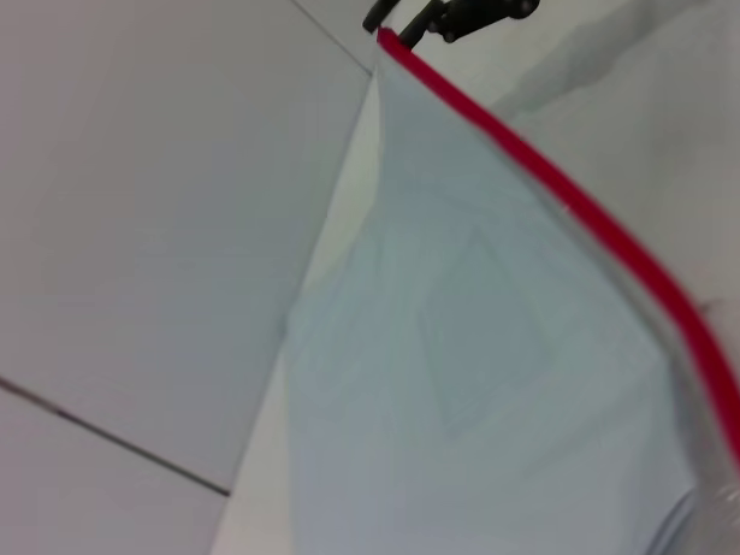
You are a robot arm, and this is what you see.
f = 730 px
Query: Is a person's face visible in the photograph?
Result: No, no face is visible in the photograph.
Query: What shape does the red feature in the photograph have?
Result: It is a long, narrow band that curves gently.
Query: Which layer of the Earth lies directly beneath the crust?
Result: The mantle
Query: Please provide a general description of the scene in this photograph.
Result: The photograph is a tilted, slightly blurry close view of a pale, translucent sheet-like item with a bright red strip along one edge. Black gripper parts are visible at the top, near the end of the strip. Pale panels separated by dark seams occupy the left side, and a light surface lies to the right.
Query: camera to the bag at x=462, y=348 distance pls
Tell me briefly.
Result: Its depth is about 0.335 m.
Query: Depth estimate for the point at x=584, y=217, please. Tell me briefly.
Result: That's 0.321 m.
